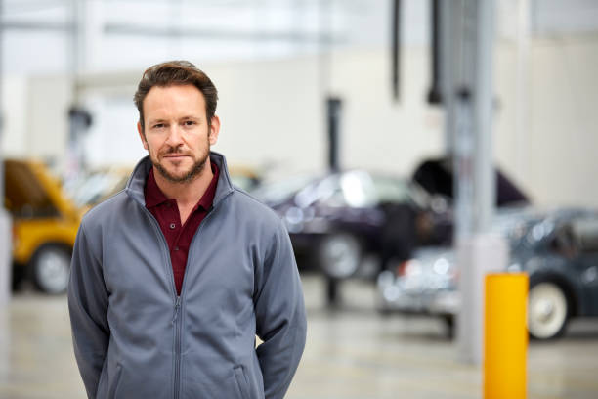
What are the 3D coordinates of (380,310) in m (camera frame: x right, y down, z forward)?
(1.07, 1.45, 15.19)

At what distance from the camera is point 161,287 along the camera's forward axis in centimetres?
343

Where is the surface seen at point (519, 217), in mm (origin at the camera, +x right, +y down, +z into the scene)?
(2648, 217, 13945)

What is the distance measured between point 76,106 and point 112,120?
14.9 feet

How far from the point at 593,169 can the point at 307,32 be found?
10010mm

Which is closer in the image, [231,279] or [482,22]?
[231,279]

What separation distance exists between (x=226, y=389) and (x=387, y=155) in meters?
23.5

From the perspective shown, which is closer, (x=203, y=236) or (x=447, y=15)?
(x=203, y=236)

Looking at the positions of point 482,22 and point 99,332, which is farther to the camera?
point 482,22

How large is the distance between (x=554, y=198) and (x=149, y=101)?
22427 mm

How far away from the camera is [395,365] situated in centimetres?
1142

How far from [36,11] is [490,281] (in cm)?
2862

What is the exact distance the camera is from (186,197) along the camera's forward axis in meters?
3.55

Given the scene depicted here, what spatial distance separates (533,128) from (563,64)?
154 cm

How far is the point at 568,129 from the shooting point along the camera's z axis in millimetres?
24953

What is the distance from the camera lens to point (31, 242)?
1908cm

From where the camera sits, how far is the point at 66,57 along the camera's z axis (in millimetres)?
33594

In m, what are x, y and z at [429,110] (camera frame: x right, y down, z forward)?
(2.96, -2.03, 26.30)

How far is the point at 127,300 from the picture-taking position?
3.44 meters

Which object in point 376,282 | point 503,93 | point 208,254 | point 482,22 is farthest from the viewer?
point 503,93

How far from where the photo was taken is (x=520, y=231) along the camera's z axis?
13383 mm

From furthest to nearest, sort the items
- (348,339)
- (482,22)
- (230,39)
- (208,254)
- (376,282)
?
(230,39)
(376,282)
(348,339)
(482,22)
(208,254)

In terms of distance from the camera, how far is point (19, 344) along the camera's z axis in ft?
41.5
